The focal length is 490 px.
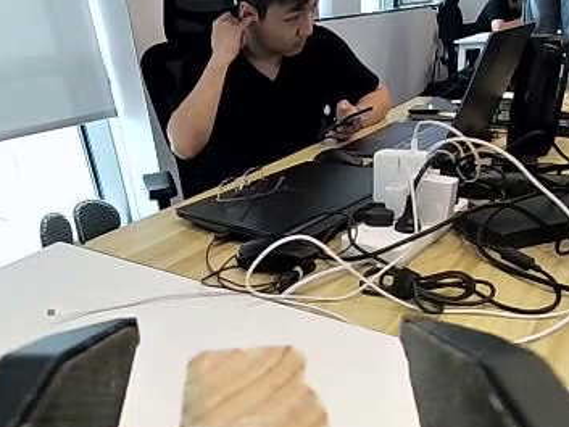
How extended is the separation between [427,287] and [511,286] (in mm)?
96

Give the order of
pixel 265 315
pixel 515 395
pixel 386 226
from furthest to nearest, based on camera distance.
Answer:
1. pixel 386 226
2. pixel 265 315
3. pixel 515 395

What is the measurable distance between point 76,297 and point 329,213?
37.4 cm

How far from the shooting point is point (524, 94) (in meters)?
1.028

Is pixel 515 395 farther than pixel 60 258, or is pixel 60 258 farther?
pixel 60 258

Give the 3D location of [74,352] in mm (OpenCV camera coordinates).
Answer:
(-33, 21, 73)

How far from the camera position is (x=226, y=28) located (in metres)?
1.196

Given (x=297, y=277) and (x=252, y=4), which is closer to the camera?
(x=297, y=277)

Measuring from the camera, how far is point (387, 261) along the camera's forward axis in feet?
1.905

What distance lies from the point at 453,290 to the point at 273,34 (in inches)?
33.75

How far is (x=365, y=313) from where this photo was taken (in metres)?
0.526

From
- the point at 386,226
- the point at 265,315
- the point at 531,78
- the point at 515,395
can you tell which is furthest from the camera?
the point at 531,78

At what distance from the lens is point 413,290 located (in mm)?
532

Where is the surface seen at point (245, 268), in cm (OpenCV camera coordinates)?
(-5.1, 7.2, 63.7)

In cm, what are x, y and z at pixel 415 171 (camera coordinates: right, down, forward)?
(17.5, -5.4, 68.5)

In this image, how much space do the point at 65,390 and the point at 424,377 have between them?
0.062 m

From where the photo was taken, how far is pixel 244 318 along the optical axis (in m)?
0.515

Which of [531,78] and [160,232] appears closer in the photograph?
[160,232]

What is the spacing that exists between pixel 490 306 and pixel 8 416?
531 millimetres

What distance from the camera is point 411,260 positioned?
62.6 centimetres

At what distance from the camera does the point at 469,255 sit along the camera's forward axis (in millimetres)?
633

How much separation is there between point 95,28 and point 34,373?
1946 mm

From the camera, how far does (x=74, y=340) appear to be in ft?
0.251
